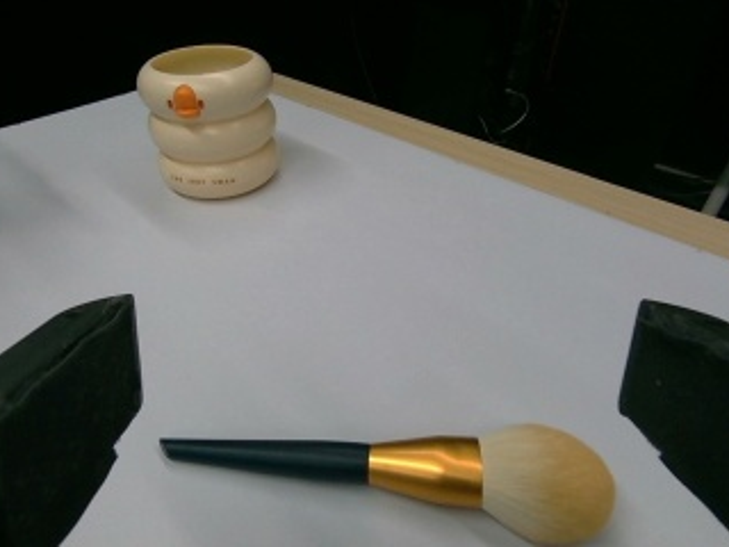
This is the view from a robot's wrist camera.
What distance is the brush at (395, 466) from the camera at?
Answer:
207 mm
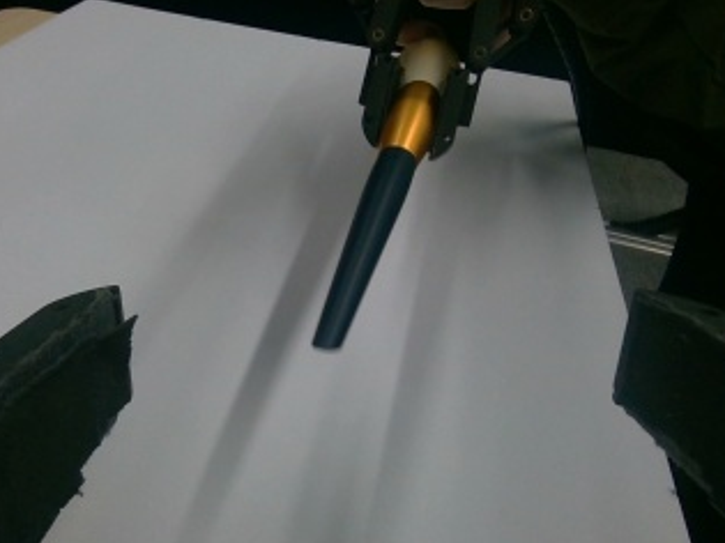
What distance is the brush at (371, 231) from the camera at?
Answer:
196 mm
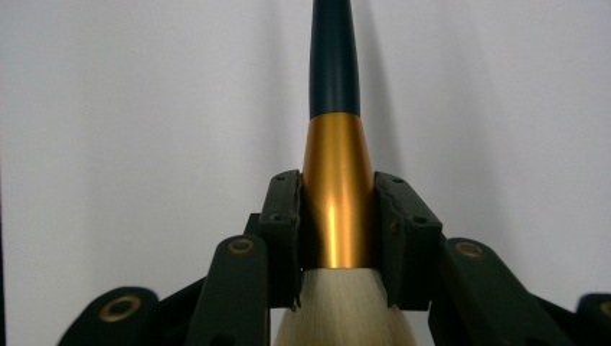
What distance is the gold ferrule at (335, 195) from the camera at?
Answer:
85 mm
